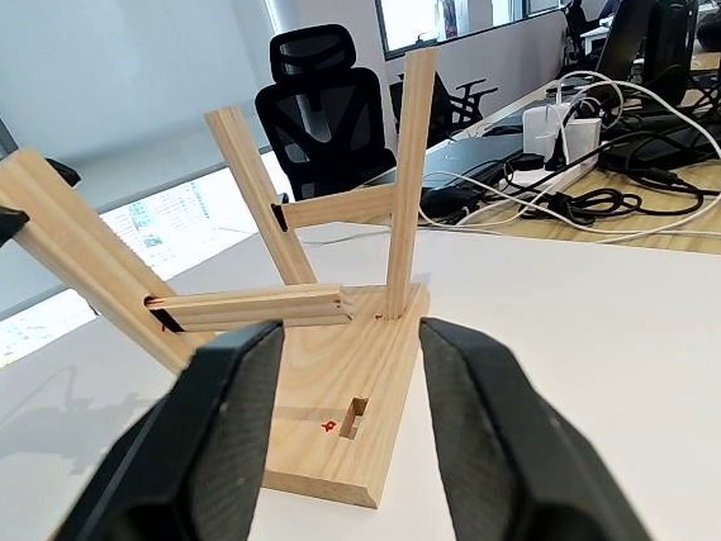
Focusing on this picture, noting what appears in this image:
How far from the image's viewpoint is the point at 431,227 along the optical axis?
1.931 feet

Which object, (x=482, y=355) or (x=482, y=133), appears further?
(x=482, y=133)

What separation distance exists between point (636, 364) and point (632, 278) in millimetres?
123

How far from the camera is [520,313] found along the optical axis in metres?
0.367

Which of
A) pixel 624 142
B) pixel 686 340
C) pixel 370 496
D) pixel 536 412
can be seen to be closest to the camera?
pixel 536 412

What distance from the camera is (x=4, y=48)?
3.978 feet

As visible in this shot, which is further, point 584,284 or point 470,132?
point 470,132

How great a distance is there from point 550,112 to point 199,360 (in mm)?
733

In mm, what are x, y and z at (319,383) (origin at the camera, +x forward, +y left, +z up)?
(306, 33, -92)

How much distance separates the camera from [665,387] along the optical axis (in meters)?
0.262

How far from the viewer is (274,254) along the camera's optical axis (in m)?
0.360

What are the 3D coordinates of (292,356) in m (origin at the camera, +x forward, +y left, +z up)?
(0.347, 0.063, -0.080)

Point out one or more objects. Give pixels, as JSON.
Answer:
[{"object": "office chair", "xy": [326, 91]}]

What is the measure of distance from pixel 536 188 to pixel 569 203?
0.064 metres

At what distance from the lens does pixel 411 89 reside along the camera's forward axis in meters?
0.263

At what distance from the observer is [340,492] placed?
23.0 cm

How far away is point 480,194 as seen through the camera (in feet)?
2.058

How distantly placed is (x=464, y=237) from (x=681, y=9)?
0.798m
